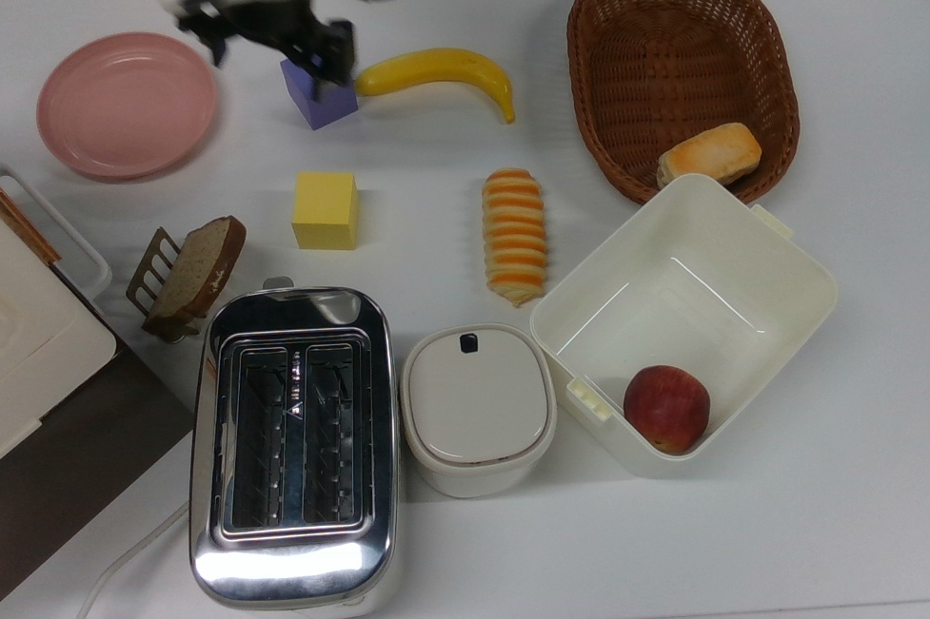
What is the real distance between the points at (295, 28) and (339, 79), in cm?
7.4
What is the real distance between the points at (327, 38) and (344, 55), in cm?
1.9
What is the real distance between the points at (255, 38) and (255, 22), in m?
0.070
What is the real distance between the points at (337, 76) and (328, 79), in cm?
2.1
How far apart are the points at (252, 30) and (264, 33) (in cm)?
0.9
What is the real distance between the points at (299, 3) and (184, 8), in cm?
9.1
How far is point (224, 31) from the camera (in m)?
0.703
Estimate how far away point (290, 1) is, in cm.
63.2
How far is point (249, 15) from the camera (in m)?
0.639
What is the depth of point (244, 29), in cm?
65.5
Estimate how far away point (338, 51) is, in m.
0.695
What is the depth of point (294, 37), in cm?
69.5
